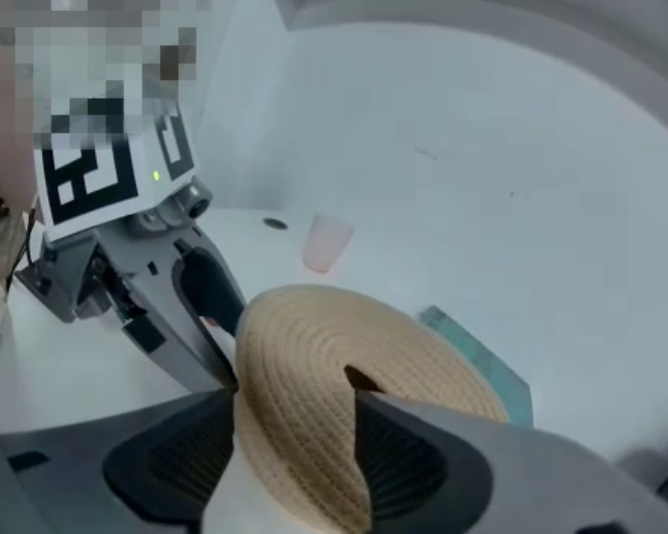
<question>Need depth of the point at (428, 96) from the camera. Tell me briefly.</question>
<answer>Somewhere near 40.4 centimetres.</answer>
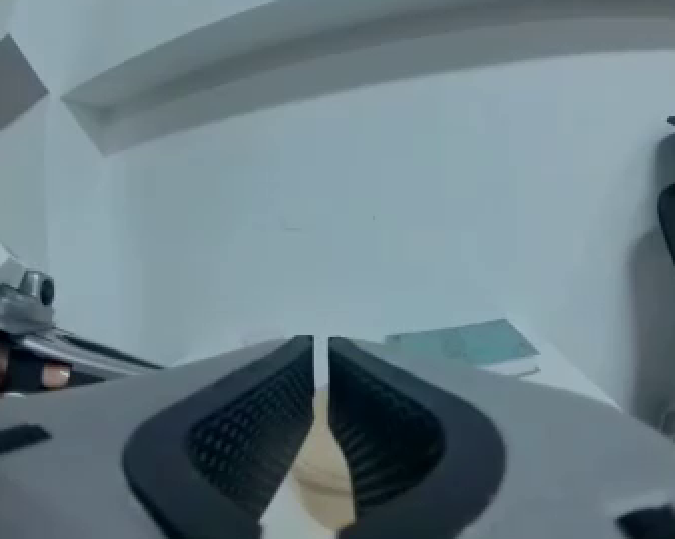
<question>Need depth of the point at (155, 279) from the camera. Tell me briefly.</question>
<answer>Somewhere near 75.2 centimetres.</answer>
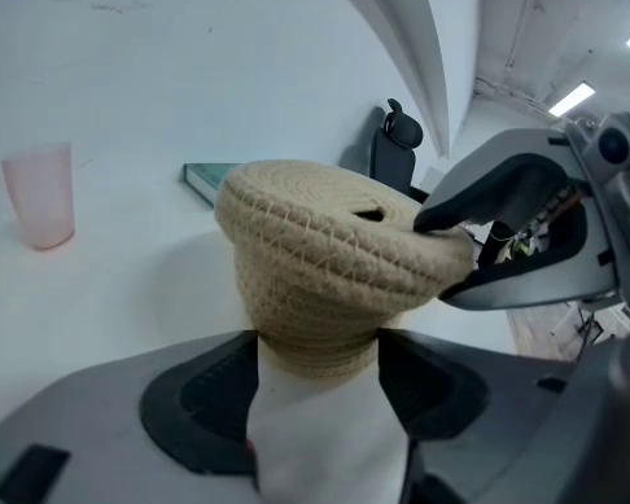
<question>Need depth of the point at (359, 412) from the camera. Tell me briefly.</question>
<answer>Somewhere near 11.4 centimetres.</answer>
